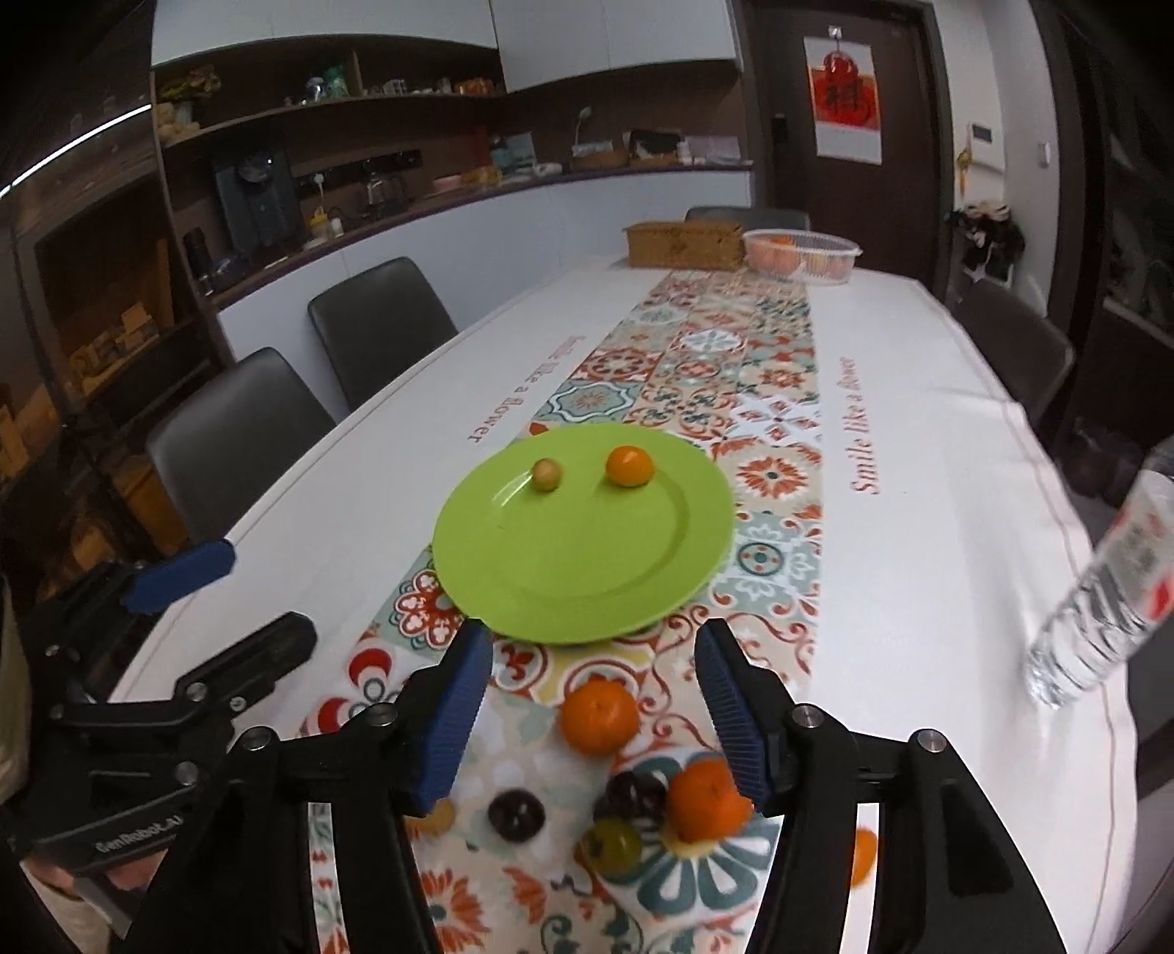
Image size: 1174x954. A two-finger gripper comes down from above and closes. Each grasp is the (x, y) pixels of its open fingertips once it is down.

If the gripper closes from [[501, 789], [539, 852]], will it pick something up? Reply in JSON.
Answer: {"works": true}

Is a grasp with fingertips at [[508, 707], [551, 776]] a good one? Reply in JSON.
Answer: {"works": false, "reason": "misses"}

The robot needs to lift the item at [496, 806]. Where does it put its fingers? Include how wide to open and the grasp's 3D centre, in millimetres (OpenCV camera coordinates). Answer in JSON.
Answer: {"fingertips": [[500, 857], [545, 779]], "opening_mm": 49, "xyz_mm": [-35, 155, 183]}

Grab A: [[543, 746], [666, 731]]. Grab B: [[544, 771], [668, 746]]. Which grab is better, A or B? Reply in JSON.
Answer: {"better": "A", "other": "slips"}

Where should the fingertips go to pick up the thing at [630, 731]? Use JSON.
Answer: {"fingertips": [[547, 747], [657, 707]]}

